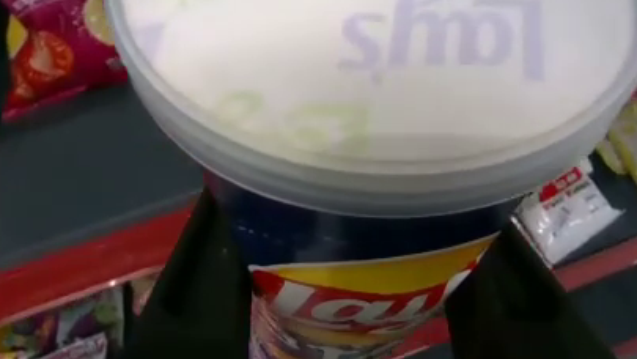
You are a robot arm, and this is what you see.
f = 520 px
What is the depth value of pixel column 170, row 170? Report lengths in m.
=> That's 0.381 m.
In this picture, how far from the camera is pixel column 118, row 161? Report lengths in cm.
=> Estimated at 40.0 cm.
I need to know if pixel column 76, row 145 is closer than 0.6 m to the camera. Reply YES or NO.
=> YES
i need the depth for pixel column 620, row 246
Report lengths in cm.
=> I'd say 74.0 cm.
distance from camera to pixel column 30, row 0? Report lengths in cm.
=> 41.1 cm or so.
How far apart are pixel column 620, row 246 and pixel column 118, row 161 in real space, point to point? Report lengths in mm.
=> 687 mm
